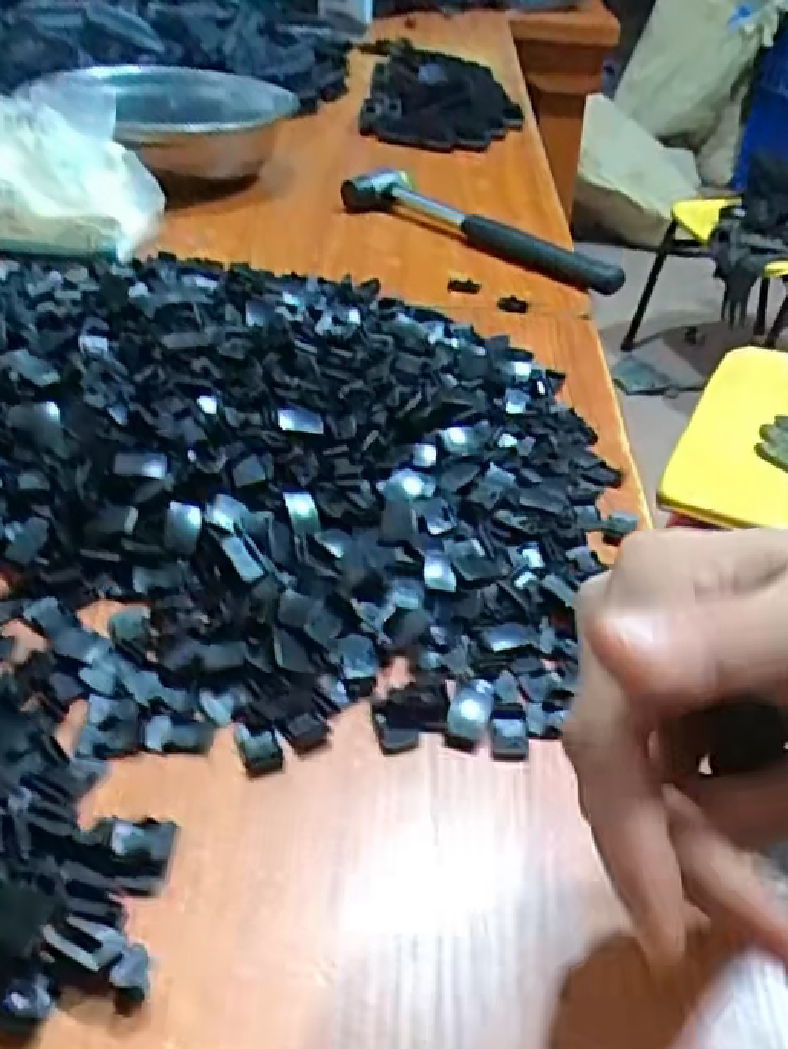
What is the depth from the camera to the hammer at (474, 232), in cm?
64.8
